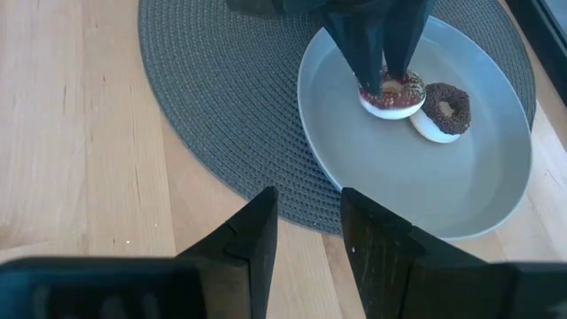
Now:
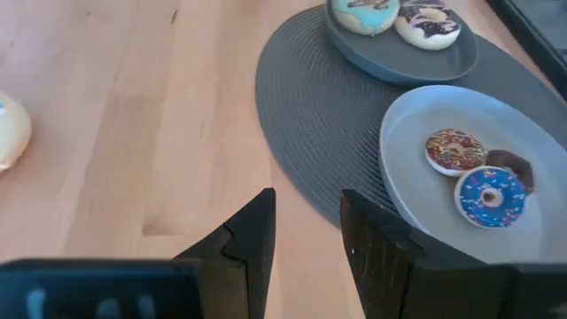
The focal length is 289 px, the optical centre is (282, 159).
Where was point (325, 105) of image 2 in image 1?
[232, 46]
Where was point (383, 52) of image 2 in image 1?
out of view
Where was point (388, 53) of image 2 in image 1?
out of view
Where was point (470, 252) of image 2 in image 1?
[401, 206]
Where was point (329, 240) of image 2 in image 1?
hidden
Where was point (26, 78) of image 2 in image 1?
out of view
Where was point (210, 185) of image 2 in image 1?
[82, 173]
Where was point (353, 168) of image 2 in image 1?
[269, 125]
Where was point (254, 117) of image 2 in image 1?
[138, 72]
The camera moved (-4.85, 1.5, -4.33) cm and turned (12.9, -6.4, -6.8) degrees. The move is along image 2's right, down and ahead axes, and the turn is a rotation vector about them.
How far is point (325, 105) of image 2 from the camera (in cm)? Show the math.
Match in image 1: (232, 46)
Lens distortion: small
Corrected for the turn = (232, 46) rotated by (-12.9, 6.4, 6.8) degrees = (276, 114)
Parallax in x = 276 - 325 = -49 px
Pixels from centre = 276 - 282 = -6 px
Depth = (focal length * move right - pixels from centre * move ahead) / parallax = (289 * (-4.85) - (-6) * (-4.33)) / (-49) = (-1401.65 - 25.98) / (-49) = -1427.63 / (-49) = 29.1 cm
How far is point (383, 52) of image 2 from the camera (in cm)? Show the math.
Match in image 1: out of view, so can't triangulate
Estimated depth ~ 33.6 cm
